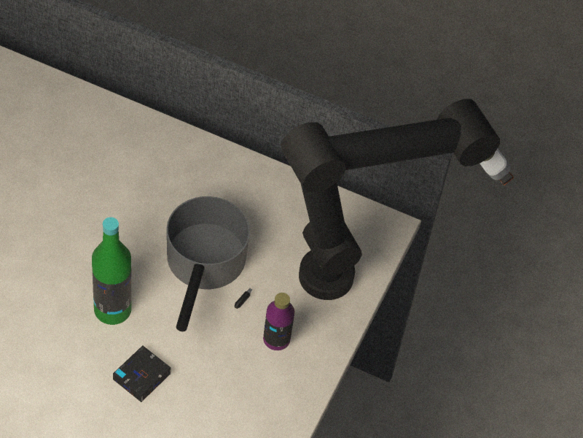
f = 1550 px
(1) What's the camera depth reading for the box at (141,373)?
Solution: about 3.04 meters
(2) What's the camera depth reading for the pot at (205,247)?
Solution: about 3.25 meters
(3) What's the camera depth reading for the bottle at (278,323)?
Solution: about 3.04 meters
